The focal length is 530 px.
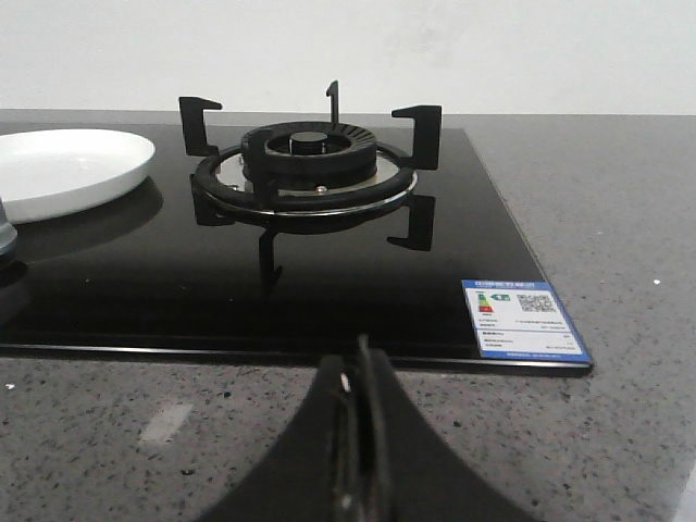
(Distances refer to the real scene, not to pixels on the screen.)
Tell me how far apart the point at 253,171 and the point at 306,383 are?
0.207 metres

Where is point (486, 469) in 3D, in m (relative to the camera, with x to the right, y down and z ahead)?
(0.050, 0.077, 0.188)

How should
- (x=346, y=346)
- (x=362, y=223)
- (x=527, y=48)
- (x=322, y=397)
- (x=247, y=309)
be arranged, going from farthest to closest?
(x=527, y=48), (x=362, y=223), (x=247, y=309), (x=346, y=346), (x=322, y=397)

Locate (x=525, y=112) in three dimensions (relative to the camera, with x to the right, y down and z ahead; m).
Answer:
(0.232, -0.174, 0.689)

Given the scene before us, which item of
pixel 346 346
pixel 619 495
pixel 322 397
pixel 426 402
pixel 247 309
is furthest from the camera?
pixel 247 309

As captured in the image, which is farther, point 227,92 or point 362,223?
point 227,92

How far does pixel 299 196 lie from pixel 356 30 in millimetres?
352

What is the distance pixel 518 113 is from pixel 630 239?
37.2 cm

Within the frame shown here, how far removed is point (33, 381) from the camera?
0.753ft

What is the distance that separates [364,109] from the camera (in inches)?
27.34

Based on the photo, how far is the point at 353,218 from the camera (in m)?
0.369

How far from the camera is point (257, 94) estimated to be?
692 mm

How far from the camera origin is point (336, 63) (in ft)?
2.195

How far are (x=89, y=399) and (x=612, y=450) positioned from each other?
202 millimetres

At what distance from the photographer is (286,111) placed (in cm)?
70.0

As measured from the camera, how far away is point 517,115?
0.667m

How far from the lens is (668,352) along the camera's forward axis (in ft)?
0.811

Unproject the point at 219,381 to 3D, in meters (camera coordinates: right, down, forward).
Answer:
(-0.053, 0.057, 0.229)

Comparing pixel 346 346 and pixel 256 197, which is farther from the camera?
pixel 256 197

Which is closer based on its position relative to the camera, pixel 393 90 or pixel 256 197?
pixel 256 197

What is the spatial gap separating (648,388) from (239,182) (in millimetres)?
304

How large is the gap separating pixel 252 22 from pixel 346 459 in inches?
25.70

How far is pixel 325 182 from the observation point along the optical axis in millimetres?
394
